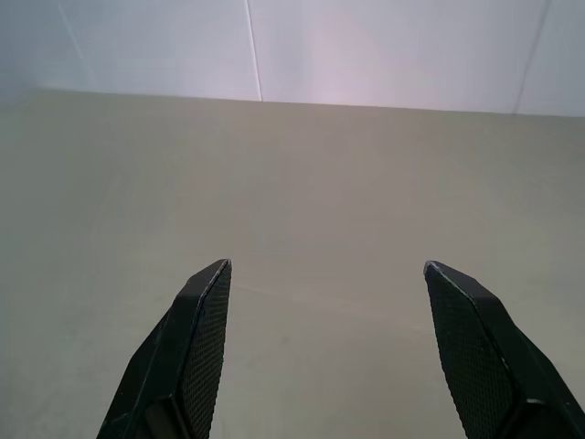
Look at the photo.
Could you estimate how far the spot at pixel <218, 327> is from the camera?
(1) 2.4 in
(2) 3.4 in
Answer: (2)
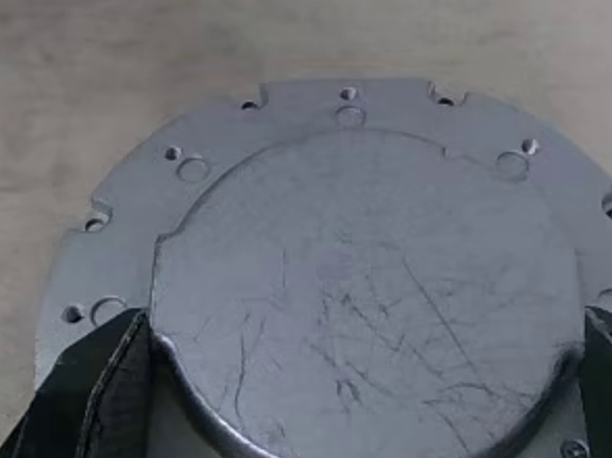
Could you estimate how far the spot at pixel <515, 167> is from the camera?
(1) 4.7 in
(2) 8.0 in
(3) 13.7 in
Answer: (1)
